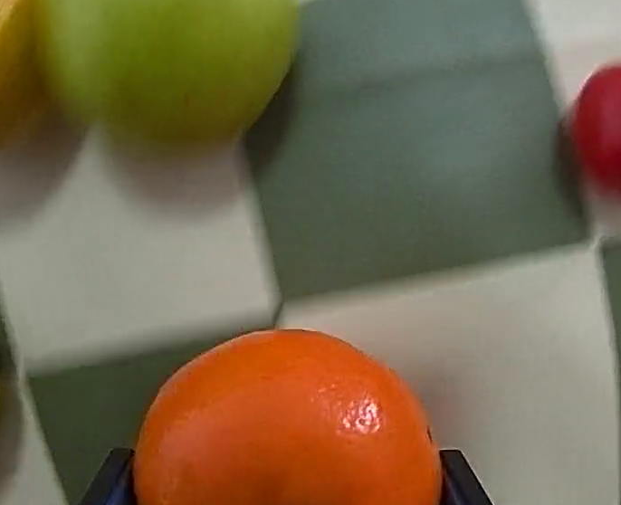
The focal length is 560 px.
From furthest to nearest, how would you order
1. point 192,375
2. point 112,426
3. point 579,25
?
point 112,426 → point 579,25 → point 192,375

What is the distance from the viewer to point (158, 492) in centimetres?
8.5

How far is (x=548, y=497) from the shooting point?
127 millimetres

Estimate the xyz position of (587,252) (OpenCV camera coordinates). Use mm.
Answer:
(66, -1, 123)

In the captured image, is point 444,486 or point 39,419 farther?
point 39,419

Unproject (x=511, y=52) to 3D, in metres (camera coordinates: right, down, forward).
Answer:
(0.048, -0.049, 0.123)

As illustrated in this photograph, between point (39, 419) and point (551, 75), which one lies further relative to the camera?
point (39, 419)

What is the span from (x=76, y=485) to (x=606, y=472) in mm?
151

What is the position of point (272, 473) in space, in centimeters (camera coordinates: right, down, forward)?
(-0.6, 3.3, 7.9)

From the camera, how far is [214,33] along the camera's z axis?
0.09m

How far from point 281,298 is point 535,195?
0.215 feet

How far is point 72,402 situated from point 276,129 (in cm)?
9.3

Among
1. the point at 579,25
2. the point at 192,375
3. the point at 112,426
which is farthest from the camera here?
the point at 112,426

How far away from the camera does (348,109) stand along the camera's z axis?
0.13 metres

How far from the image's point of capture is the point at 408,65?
0.414 ft

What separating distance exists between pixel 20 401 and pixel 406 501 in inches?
4.73

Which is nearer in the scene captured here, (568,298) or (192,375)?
(192,375)

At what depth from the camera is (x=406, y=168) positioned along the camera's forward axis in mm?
128

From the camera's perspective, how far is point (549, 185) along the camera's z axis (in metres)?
0.12

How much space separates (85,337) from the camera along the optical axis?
0.14 m

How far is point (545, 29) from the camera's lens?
0.12 meters

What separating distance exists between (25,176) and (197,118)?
0.07m
